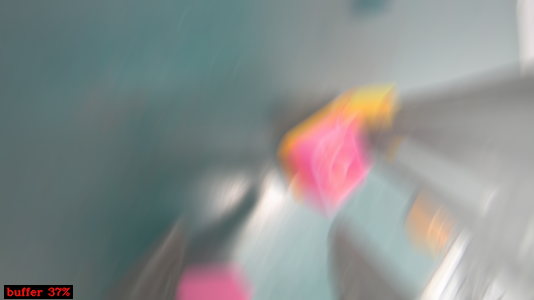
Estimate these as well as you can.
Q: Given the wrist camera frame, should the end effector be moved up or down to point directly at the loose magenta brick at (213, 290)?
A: Down.
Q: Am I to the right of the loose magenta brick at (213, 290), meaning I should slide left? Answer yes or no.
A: Yes.
